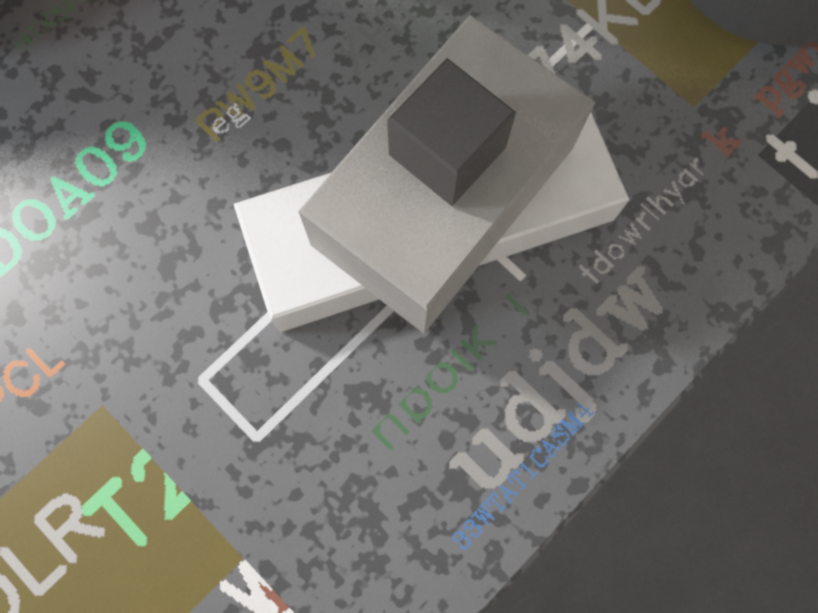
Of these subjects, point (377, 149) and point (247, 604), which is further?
point (247, 604)

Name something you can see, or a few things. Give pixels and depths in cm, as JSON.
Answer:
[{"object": "cube", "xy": [449, 131], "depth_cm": 20.6}]

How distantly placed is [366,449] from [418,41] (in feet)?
0.50

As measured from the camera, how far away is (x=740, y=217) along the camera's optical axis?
28.5cm

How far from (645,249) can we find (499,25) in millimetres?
100

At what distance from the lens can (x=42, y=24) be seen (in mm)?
301

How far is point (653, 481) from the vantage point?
3.694ft

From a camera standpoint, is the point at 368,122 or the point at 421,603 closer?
the point at 421,603

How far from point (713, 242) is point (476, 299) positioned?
86 mm

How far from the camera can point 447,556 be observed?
0.844ft

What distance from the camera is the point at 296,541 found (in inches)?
10.16

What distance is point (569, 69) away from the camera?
0.30 meters

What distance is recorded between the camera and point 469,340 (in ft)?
0.90

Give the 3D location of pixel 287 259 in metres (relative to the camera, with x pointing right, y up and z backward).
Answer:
(-0.039, 0.015, -0.257)

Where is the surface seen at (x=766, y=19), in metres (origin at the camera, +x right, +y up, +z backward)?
(0.126, 0.101, -0.284)

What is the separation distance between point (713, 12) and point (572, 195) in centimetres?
9.7

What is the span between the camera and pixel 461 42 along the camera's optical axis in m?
0.24

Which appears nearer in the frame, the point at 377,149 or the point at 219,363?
the point at 377,149
